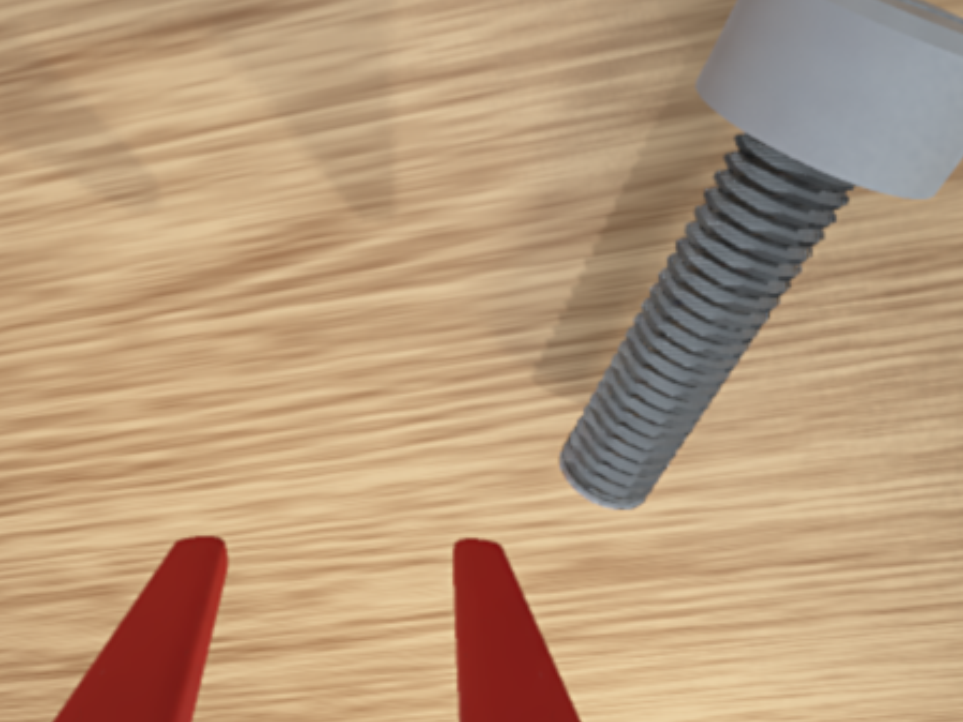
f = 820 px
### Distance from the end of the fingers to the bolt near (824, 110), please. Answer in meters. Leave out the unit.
0.088

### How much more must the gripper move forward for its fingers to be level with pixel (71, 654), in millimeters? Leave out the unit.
68

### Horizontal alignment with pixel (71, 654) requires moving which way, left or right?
left

